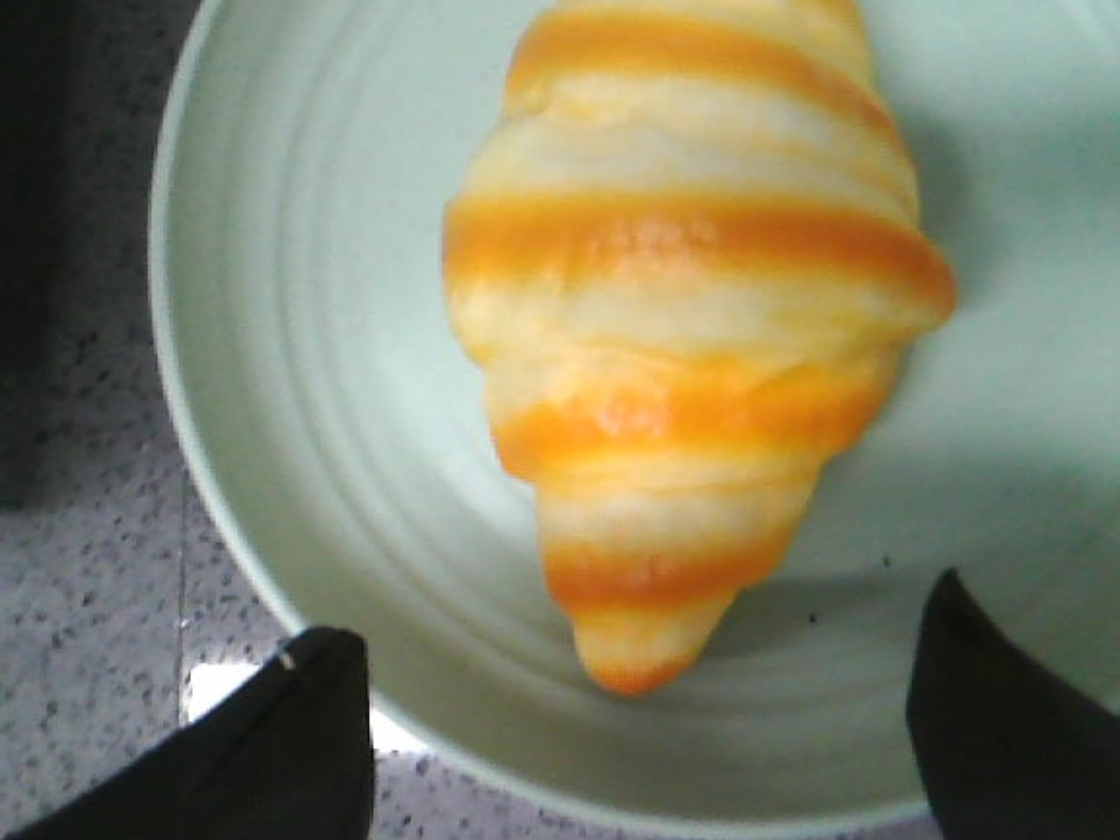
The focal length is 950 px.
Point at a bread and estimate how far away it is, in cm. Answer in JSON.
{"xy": [693, 271], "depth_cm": 13.6}
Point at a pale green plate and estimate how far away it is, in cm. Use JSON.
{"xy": [1056, 450], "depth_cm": 17.2}
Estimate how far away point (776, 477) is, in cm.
14.8
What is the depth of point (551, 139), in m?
0.15
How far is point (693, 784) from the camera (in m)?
0.16
